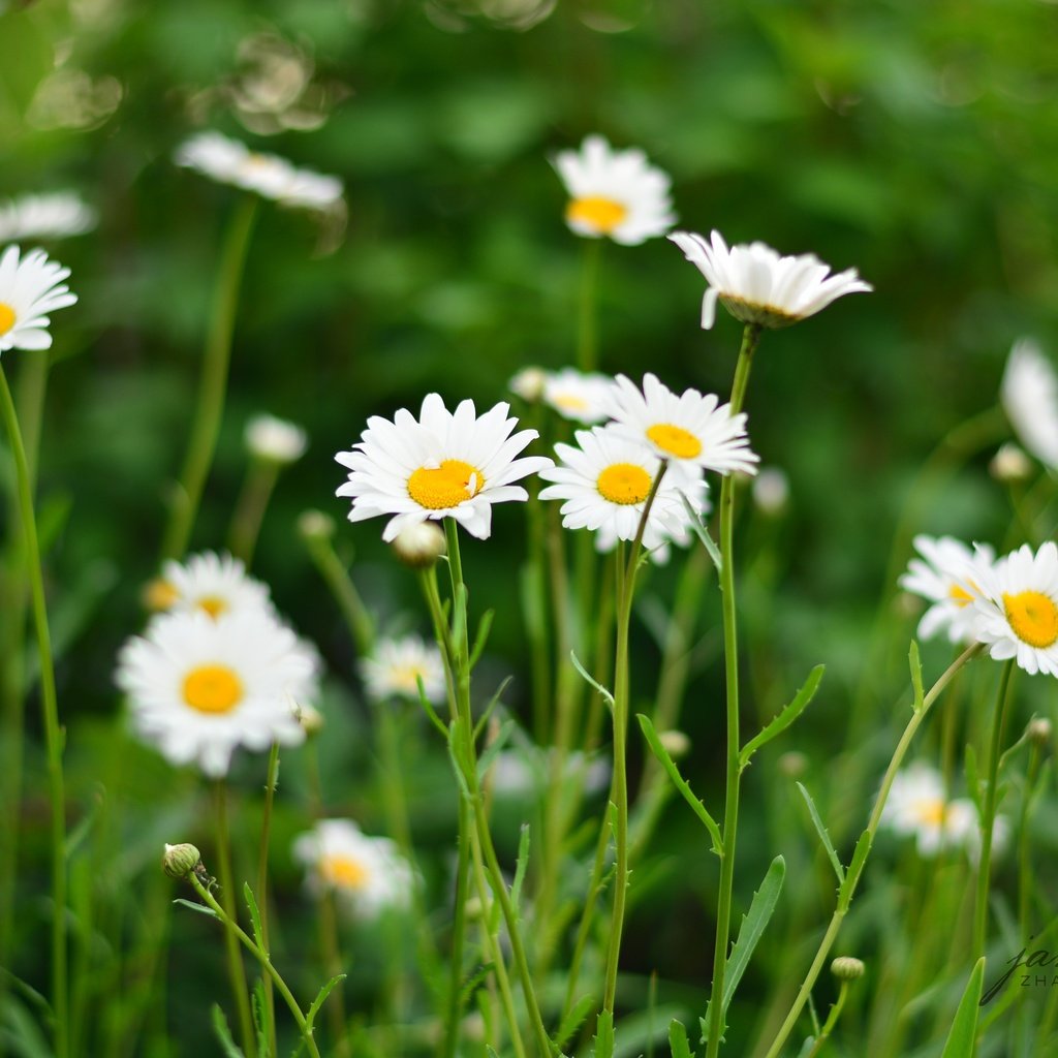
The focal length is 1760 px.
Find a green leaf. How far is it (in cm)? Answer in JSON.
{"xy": [680, 782], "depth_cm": 36.2}
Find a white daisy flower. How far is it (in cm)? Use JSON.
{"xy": [438, 466], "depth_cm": 39.0}
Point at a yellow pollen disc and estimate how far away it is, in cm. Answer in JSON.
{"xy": [444, 485], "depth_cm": 37.8}
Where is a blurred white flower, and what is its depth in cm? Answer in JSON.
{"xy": [764, 280], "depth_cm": 36.7}
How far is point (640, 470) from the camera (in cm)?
39.9
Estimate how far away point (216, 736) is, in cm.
47.7
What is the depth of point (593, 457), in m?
0.396
